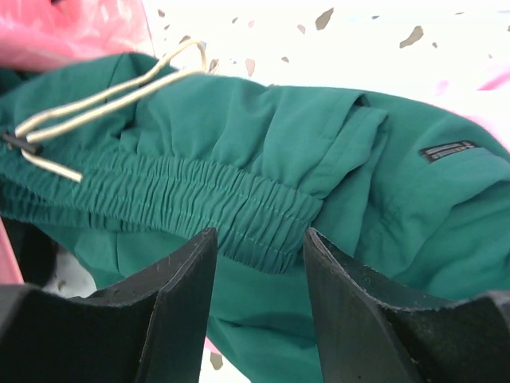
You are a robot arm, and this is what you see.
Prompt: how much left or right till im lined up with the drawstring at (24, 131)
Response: 15.8cm left

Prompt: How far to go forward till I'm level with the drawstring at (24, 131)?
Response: 8.4cm

